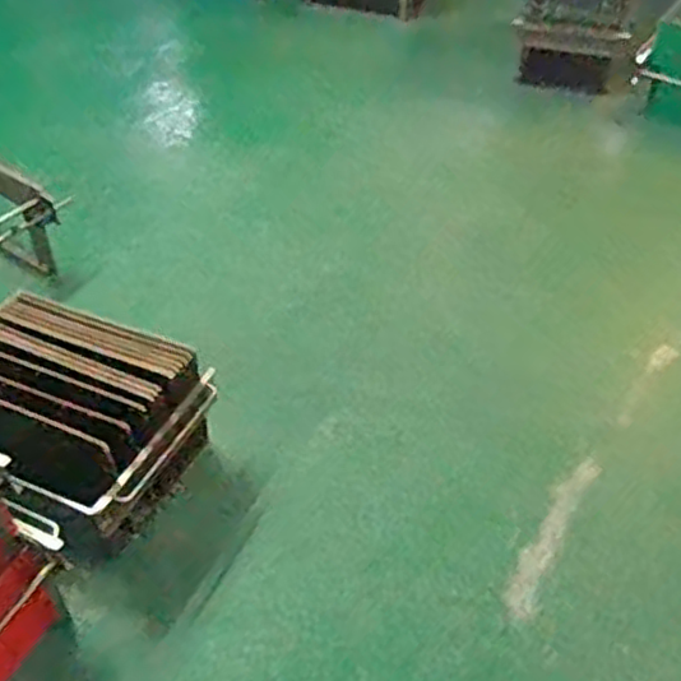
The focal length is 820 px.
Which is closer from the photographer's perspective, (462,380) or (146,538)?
(146,538)

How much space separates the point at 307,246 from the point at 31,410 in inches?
44.76

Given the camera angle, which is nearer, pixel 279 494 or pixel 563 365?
pixel 279 494

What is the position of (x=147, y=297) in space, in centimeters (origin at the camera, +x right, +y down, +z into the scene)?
(-56.4, -12.3, 241.9)

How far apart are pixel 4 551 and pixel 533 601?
1004mm

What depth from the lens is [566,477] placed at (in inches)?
70.75

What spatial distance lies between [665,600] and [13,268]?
5.884 ft

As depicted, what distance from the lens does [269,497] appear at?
1.774m

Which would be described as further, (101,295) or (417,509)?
(101,295)

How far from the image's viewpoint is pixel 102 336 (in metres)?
1.753

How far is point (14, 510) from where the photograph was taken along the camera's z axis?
4.718 feet

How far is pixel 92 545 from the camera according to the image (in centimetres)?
154.2

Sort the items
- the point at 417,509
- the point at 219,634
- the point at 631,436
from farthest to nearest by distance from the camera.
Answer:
the point at 631,436 → the point at 417,509 → the point at 219,634

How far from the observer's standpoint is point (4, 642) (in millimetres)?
1420

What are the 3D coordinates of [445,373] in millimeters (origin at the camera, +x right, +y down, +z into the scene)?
(303, 95, 2346)

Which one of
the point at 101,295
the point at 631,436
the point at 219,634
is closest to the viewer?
the point at 219,634

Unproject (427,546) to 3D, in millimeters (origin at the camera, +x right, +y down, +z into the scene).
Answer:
(181, 427, 1675)

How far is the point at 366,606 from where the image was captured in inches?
62.59

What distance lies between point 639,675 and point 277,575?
28.62 inches

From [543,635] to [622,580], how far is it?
0.255m

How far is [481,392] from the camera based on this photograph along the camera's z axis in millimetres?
2282

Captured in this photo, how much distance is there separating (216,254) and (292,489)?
0.954 m

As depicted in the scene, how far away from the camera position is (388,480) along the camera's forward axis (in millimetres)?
1848
